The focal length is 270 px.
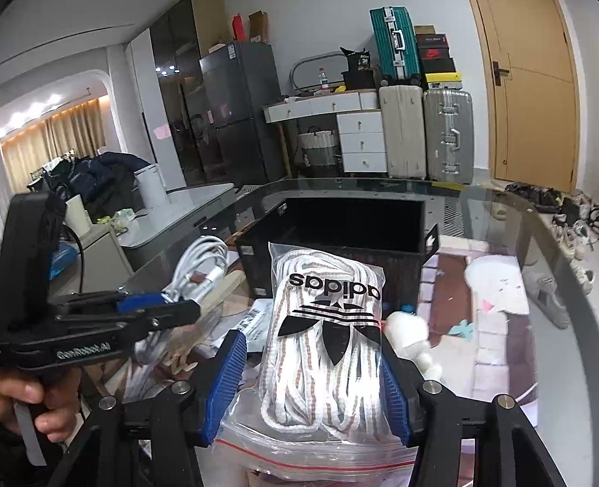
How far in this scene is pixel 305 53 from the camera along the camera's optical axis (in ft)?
6.572

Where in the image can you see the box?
[336, 239]

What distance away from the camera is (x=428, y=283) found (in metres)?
0.260

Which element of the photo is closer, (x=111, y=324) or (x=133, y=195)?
(x=111, y=324)

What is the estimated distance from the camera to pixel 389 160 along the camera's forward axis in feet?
5.993

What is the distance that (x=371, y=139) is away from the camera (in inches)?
71.35

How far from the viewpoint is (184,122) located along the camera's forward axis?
2586mm

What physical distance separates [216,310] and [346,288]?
20.6 centimetres

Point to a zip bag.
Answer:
(315, 450)

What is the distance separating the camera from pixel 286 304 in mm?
114

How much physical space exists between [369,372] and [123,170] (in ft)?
6.722

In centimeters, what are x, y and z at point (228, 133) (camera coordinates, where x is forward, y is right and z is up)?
(233.9, -68.2, 106.6)

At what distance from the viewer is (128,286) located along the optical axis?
1.251 feet

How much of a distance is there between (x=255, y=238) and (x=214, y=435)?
0.236 m

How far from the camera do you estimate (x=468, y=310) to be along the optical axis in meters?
0.212

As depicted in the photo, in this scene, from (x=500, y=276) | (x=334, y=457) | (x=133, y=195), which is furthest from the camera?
(x=133, y=195)

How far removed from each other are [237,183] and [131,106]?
1.971 metres

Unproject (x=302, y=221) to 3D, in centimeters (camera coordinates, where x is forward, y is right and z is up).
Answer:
(34.0, 0.4, 2.8)

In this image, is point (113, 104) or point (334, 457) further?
point (113, 104)
